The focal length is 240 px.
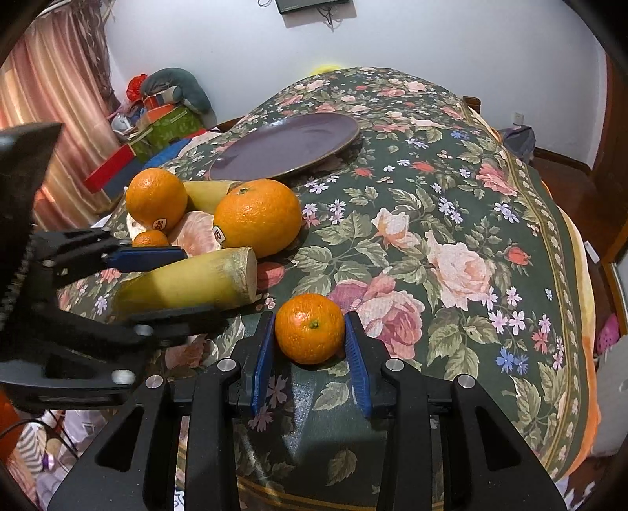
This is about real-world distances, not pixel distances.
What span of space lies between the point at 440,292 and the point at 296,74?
156.5cm

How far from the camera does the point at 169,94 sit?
118.0cm

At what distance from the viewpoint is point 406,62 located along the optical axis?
94.9 cm

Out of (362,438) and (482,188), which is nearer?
(362,438)

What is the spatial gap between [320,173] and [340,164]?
2.4 cm

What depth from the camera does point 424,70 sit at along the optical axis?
953 mm

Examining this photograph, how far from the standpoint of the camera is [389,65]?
0.99m

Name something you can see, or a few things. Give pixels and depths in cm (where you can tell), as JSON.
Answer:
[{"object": "pink curtain", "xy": [51, 90]}, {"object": "small mandarin", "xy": [310, 328], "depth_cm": 10.1}, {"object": "dark floral cloth", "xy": [451, 220], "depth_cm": 16.7}]

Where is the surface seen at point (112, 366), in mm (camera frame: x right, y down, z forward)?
(-77, 41, 66)

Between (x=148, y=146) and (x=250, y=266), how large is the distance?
1.75 m

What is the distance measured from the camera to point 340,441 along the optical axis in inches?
3.34

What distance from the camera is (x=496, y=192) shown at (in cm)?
18.0

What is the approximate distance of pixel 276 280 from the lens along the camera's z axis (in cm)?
15.3

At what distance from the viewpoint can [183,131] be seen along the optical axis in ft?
4.45

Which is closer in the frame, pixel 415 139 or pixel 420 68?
pixel 415 139

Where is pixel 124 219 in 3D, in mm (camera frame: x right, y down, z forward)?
(-264, -61, 277)

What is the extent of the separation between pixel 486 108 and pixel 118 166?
2094 millimetres

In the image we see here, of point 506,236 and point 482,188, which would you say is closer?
point 506,236
